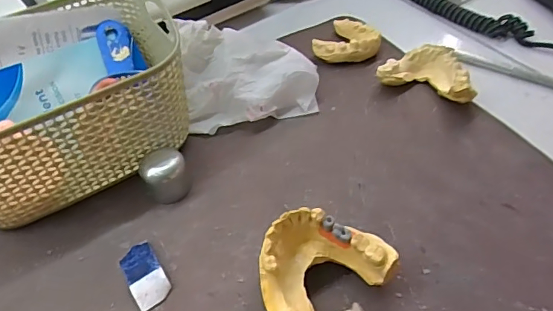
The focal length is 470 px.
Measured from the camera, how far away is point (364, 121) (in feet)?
1.17

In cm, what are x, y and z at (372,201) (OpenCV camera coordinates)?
(6.3, 3.0, 30.7)

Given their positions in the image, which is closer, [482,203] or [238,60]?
[482,203]

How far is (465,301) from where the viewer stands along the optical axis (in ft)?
0.85

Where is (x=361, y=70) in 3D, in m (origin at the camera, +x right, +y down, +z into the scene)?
(0.072, -0.072, 0.395)

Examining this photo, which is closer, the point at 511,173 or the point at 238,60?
the point at 511,173

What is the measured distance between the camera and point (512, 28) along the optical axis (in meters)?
0.42

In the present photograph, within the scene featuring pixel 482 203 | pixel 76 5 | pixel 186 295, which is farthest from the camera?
pixel 76 5

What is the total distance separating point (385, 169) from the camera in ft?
1.06

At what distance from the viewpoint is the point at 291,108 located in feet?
1.19

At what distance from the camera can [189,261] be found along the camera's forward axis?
28.1 centimetres

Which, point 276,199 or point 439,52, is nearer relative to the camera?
point 276,199

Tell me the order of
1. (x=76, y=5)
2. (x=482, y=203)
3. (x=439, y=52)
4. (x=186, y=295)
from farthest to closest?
(x=439, y=52) → (x=76, y=5) → (x=482, y=203) → (x=186, y=295)

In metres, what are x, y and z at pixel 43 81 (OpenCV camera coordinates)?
(-0.166, -0.053, 0.332)

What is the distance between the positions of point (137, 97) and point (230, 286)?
4.87 inches

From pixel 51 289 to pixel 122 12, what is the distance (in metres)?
0.20

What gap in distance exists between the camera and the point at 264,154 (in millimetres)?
335

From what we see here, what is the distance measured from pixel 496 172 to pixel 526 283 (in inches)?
3.24

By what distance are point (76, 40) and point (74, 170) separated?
0.365ft

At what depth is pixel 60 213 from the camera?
1.002ft

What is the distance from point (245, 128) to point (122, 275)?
0.14 meters

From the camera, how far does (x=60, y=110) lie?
0.826 feet

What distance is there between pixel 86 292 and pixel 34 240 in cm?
5.4
